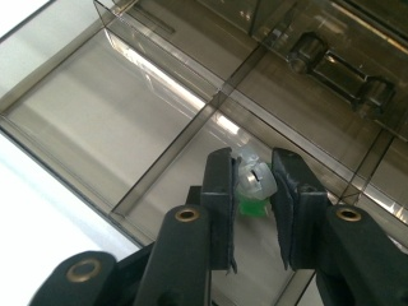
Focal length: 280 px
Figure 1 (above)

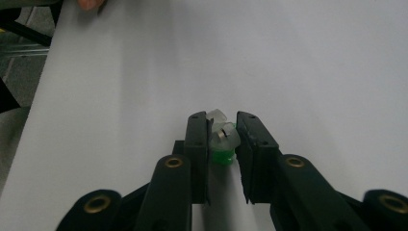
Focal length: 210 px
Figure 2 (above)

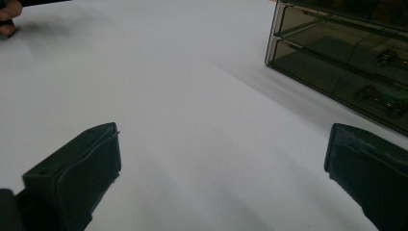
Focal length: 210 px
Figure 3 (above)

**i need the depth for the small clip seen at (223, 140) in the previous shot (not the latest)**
About 3.6 inches.

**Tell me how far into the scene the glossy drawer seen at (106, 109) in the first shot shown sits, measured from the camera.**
About 5.3 inches.

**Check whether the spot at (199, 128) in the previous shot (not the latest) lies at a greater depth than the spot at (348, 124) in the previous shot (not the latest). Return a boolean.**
False

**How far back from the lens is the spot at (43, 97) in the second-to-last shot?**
About 5.1 inches.

